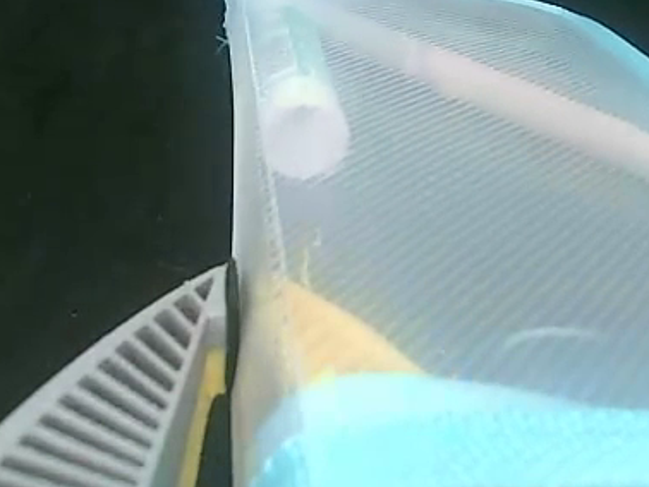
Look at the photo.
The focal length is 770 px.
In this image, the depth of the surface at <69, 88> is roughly 27.3 centimeters.
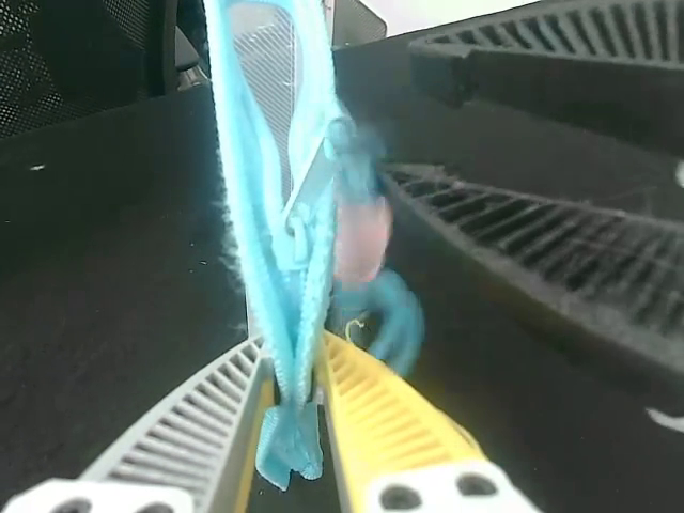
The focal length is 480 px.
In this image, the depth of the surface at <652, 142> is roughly 10.0 centimeters.
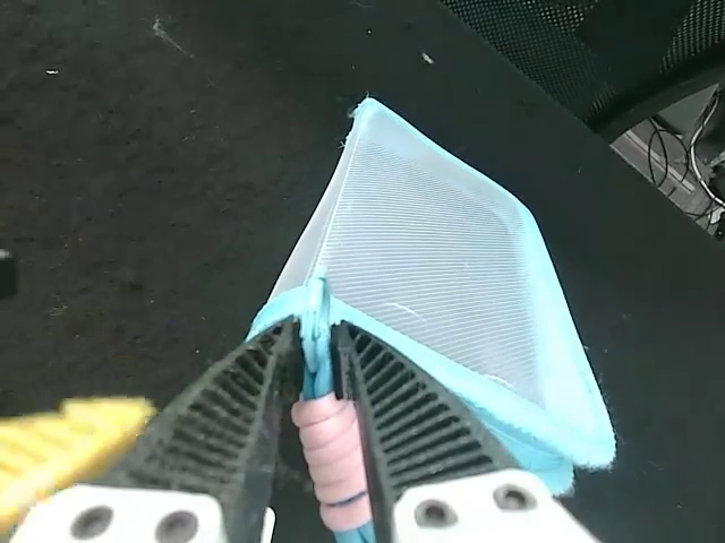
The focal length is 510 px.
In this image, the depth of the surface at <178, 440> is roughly 8.8 centimeters.
